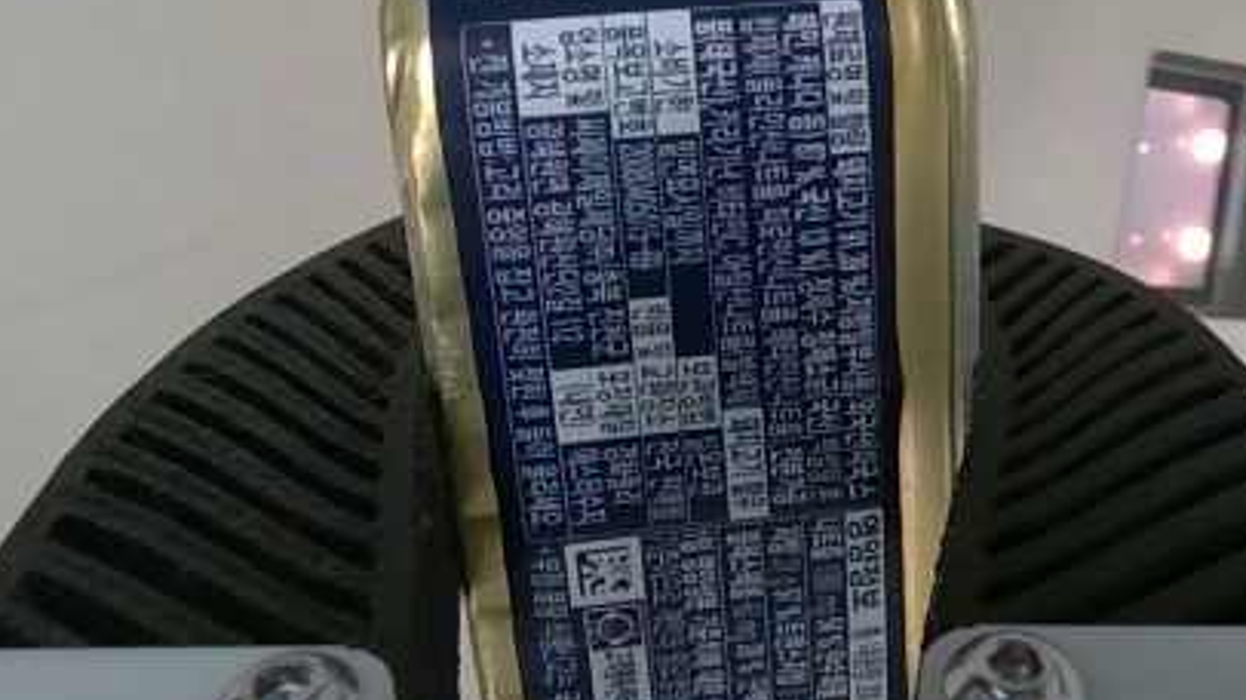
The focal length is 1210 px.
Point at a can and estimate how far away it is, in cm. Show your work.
Location: (688, 127)
Endpoints: (432, 368), (978, 307)
Size in pixels = √((978 − 432)² + (368 − 307)²) = 549 px
Physical size ≈ 4.5 cm
Distance = focal length × physical size / size in pixels = 1210 × 4.5 / 549 = 9.9 cm
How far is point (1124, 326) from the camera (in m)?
0.103
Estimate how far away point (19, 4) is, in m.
0.186
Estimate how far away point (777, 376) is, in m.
0.100
